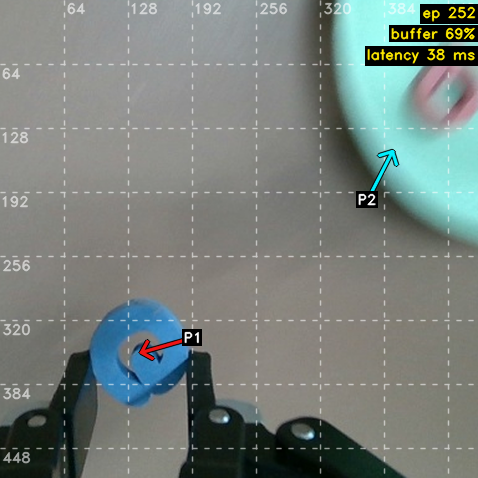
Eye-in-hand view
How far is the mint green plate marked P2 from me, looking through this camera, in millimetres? 213 millimetres.
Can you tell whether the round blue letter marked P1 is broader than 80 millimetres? No.
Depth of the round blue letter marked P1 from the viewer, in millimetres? 149 millimetres.
